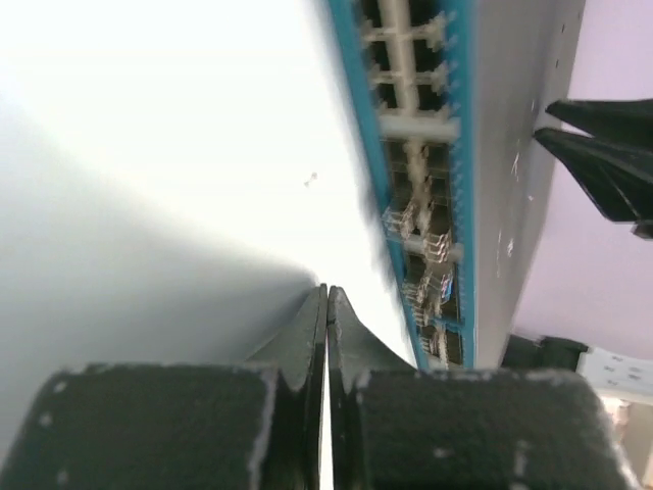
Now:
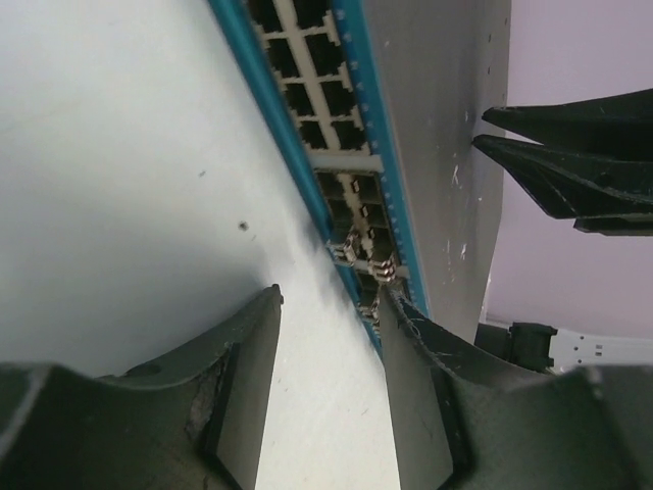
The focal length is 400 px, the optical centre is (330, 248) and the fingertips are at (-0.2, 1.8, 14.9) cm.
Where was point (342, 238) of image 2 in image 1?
[402, 206]
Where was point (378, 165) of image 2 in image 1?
[452, 133]
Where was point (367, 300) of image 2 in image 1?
[412, 281]
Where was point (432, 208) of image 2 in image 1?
[494, 189]
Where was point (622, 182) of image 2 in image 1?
out of view
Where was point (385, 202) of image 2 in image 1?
[450, 175]
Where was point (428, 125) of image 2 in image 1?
[502, 103]
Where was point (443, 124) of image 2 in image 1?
[514, 106]
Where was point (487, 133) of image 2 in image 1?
[550, 126]
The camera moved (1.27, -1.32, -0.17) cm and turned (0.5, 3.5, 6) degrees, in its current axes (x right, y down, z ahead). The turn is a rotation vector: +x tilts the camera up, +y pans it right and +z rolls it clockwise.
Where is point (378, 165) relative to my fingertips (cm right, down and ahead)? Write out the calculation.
Match in image 1: (452, 133)
Lens distortion: small
Corrected for the turn = (452, 133) rotated by (-0.5, -3.5, -6) degrees = (413, 128)
Shift in y = 128 - 165 = -37 px
Pixels from centre = 128 - 248 = -120 px
Depth = (focal length * move down - pixels from centre * move ahead) / shift = (400 * (-1.32) - (-120) * (-0.17)) / (-37) = (-528 - 20.4) / (-37) = -548.4 / (-37) = 14.8 cm
Right of the camera = (x - centre x) * depth / focal length = (378 - 330) * 14.8 / 400 = 1.8 cm
Down from the camera = (y - centre y) * depth / focal length = (165 - 248) * 14.8 / 400 = -3.1 cm
Offset = (right, down, depth) - fingertips = (1.8, -3.1, 14.8) - (-0.2, 1.8, 14.9) = (2.0, -4.9, -0.1) cm
Would the fingertips close on that exact spot? no
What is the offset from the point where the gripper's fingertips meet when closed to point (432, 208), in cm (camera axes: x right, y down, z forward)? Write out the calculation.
Match in image 1: (494, 189)
Lens distortion: small
Corrected for the turn = (494, 189) rotated by (-0.5, -3.5, -6) degrees = (459, 179)
Shift in y = 179 - 208 = -29 px
Pixels from centre = 179 - 248 = -69 px
Depth = (focal length * move down - pixels from centre * move ahead) / shift = (400 * (-1.32) - (-69) * (-0.17)) / (-29) = (-528 - 11.73) / (-29) = -539.73 / (-29) = 18.6 cm
Right of the camera = (x - centre x) * depth / focal length = (432 - 330) * 18.6 / 400 = 4.7 cm
Down from the camera = (y - centre y) * depth / focal length = (208 - 248) * 18.6 / 400 = -1.9 cm
Offset = (right, down, depth) - fingertips = (4.7, -1.9, 18.6) - (-0.2, 1.8, 14.9) = (4.9, -3.7, 3.7) cm
Would the fingertips close on that exact spot? no
